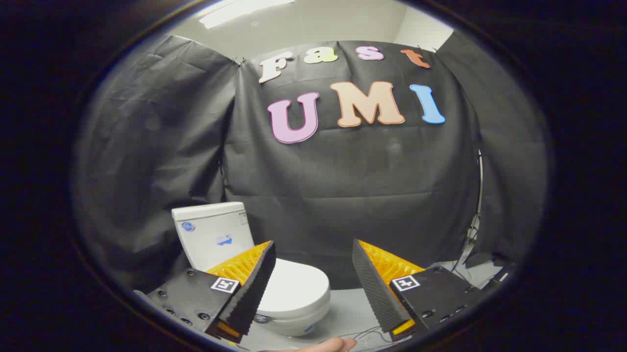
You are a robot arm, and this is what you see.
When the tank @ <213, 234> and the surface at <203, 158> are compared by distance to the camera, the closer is the tank @ <213, 234>.
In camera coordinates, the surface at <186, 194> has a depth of 62.2 cm.
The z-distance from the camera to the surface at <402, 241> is 67.4 cm.
